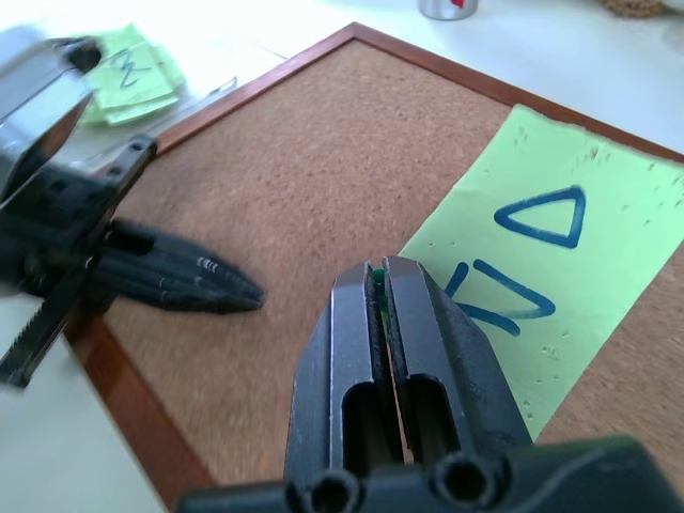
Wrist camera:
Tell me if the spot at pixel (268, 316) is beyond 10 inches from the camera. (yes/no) No.
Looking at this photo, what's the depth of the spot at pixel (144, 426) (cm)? Estimated at 17.5 centimetres.
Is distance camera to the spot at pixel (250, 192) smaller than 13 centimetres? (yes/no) No.
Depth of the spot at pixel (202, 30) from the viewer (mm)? It's roughly 379 millimetres from the lens.
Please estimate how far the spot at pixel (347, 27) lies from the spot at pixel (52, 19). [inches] I get 11.9 inches.
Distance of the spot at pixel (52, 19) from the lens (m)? 0.414 metres from the camera.
